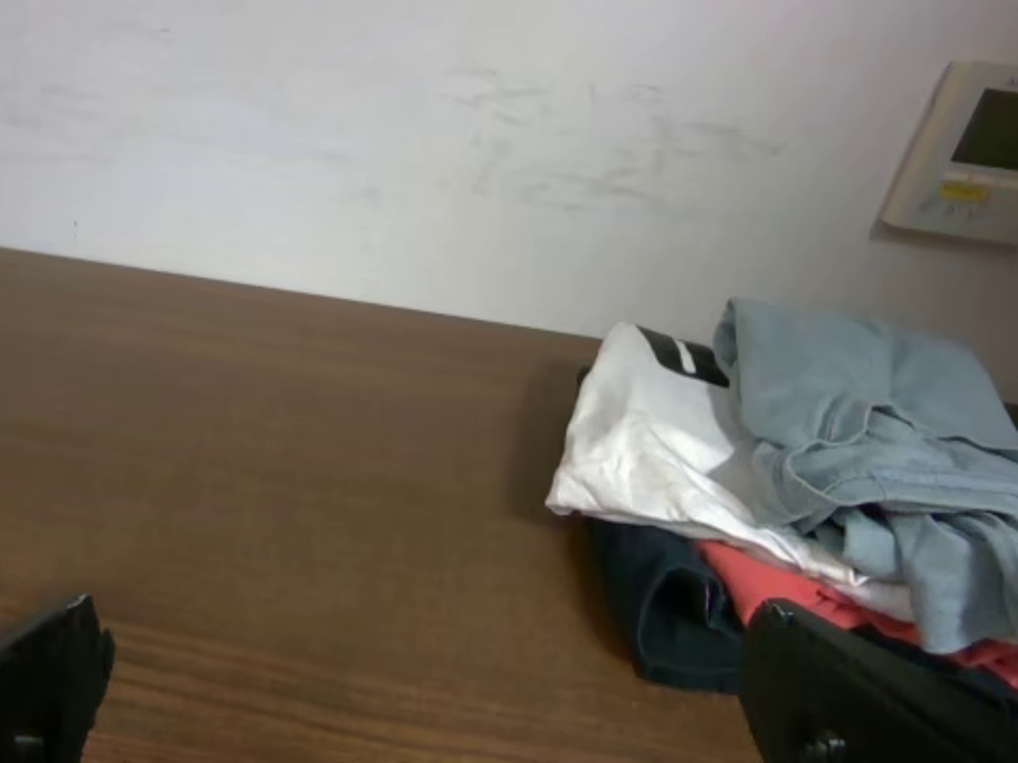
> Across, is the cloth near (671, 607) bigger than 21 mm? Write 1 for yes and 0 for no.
1
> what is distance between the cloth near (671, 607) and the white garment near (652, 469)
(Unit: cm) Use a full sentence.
The white garment near (652, 469) lies at a distance from the cloth near (671, 607) of about 6.4 cm.
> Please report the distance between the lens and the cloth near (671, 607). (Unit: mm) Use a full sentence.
Along the camera's viewing axis, the cloth near (671, 607) is 306 mm out.
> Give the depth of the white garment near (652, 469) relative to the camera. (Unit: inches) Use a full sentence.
The white garment near (652, 469) appears at a camera distance of 13.1 in.
